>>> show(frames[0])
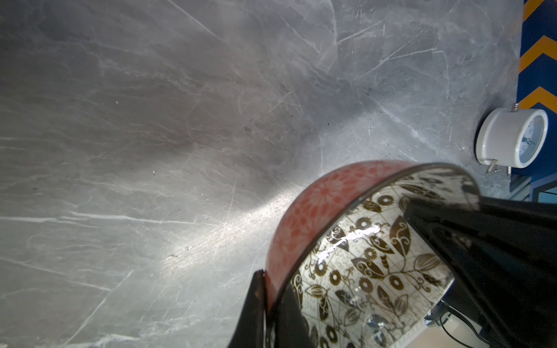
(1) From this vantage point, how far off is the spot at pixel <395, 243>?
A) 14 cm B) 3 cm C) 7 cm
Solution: A
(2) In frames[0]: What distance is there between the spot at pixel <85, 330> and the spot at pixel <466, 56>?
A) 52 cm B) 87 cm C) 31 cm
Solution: A
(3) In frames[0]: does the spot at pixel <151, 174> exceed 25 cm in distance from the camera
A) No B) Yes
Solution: A
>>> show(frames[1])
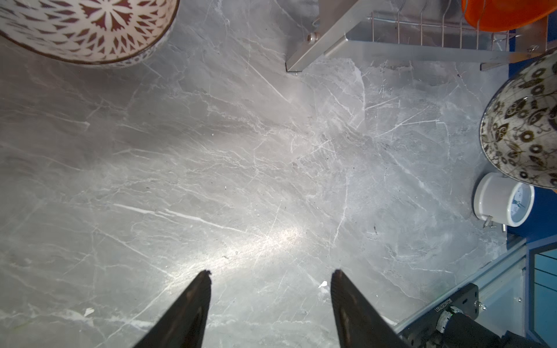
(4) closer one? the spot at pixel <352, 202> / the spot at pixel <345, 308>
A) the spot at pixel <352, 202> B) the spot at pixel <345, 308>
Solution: B
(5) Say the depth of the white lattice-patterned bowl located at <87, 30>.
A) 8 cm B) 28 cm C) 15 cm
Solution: C
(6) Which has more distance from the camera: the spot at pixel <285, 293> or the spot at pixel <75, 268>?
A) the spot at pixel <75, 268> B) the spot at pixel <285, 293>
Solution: B
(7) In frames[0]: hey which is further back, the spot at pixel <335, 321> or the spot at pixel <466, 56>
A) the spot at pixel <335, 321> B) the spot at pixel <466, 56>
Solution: B
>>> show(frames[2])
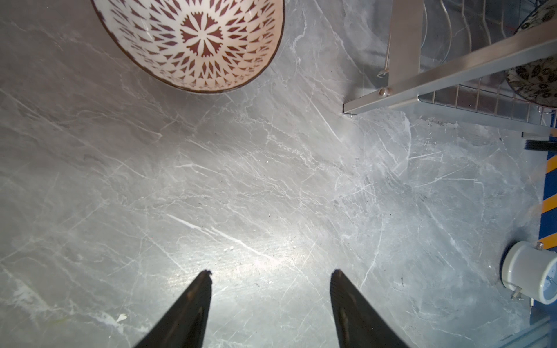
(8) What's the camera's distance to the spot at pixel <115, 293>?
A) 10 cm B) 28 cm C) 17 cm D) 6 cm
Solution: C
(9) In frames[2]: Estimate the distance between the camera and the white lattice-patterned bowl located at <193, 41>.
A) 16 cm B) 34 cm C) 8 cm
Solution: A
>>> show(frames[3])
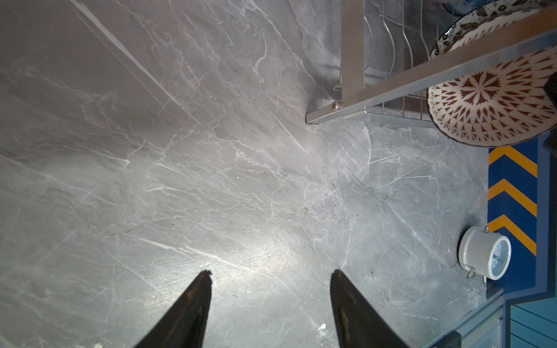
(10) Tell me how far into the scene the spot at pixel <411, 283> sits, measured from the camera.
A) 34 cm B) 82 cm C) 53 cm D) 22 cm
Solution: A
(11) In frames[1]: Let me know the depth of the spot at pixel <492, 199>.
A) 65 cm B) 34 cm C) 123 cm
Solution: B
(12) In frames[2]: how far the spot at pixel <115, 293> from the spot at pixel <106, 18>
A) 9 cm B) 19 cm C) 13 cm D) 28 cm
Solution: B
